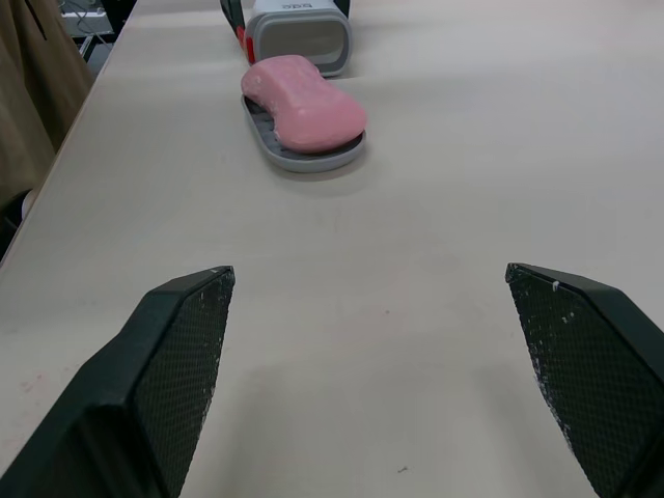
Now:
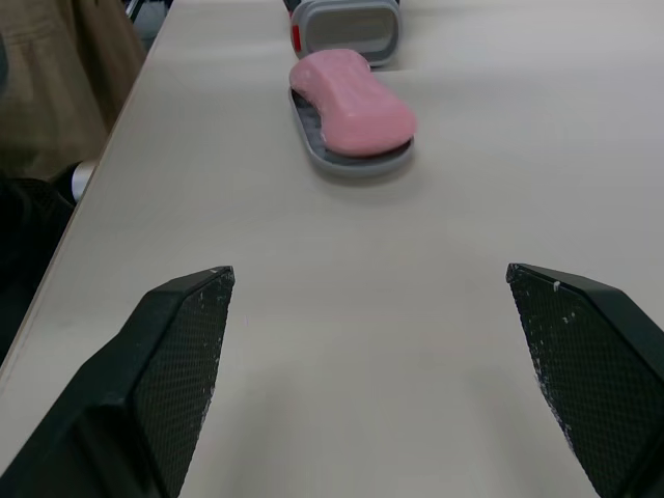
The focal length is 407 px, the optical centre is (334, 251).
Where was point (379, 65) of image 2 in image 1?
[331, 75]
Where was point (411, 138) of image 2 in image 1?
[363, 132]
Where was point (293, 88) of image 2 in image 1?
[245, 95]
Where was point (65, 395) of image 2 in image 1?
on the gripper
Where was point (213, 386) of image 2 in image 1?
on the gripper
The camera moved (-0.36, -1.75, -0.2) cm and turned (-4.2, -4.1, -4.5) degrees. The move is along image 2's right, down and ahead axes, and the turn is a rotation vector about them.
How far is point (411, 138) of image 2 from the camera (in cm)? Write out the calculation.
Match in image 1: (363, 132)
Lens distortion: small
Corrected for the turn = (363, 132) rotated by (4.2, 4.1, 4.5) degrees = (404, 102)
Parallax in y = 102 - 138 = -36 px
Pixels from centre = 102 - 251 = -149 px
Depth = (focal length * move down - pixels from centre * move ahead) / parallax = (407 * (-1.75) - (-149) * (-0.2)) / (-36) = (-712.25 - 29.8) / (-36) = -742.05 / (-36) = 20.6 cm
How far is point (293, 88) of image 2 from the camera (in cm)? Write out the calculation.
Match in image 1: (245, 95)
Lens distortion: small
Corrected for the turn = (245, 95) rotated by (4.2, 4.1, 4.5) degrees = (287, 56)
Parallax in y = 56 - 88 = -32 px
Pixels from centre = 56 - 251 = -195 px
Depth = (focal length * move down - pixels from centre * move ahead) / parallax = (407 * (-1.75) - (-195) * (-0.2)) / (-32) = (-712.25 - 39) / (-32) = -751.25 / (-32) = 23.5 cm
